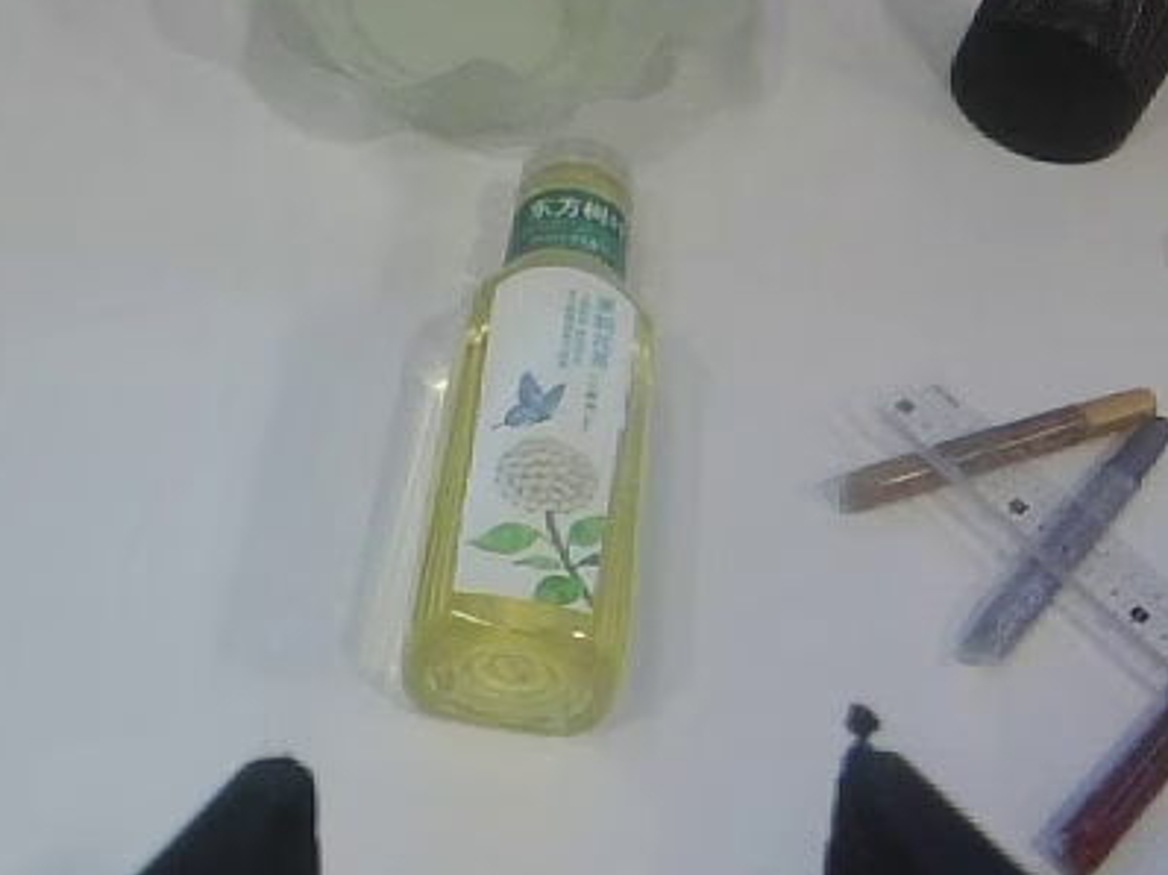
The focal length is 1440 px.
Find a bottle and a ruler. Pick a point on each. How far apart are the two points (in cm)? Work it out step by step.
Bottle: at (529, 553), depth ≈ 37.9 cm
Ruler: at (1148, 626), depth ≈ 46.2 cm
Difference across the image ≈ 19.8 cm
Depth difference = 46.2 − 37.9 = 8.3 cm
Distance = √(difference across the image² + depth difference²) = √(19.8² + 8.3²) = 21.5 cm
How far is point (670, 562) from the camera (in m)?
0.457
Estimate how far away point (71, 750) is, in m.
0.394
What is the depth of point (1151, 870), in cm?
42.5
